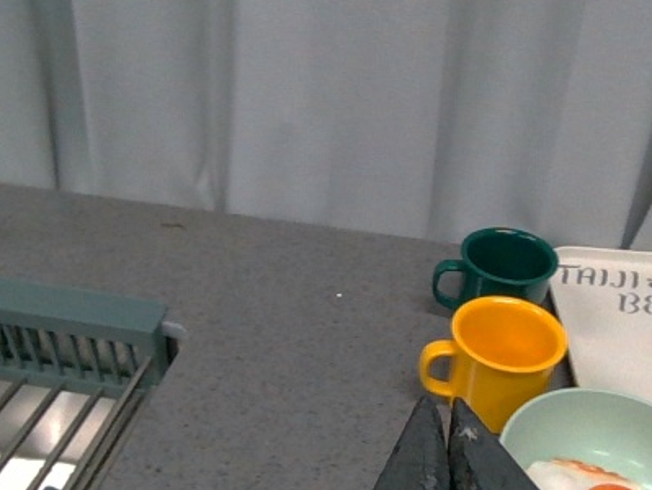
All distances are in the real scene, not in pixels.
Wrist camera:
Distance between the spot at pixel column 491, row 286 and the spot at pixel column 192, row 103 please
around 33.9 cm
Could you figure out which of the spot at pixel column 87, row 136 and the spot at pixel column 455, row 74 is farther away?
the spot at pixel column 87, row 136
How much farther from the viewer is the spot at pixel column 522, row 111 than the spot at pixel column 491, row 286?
around 9.4 cm
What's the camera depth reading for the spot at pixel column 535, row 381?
around 39.7 cm
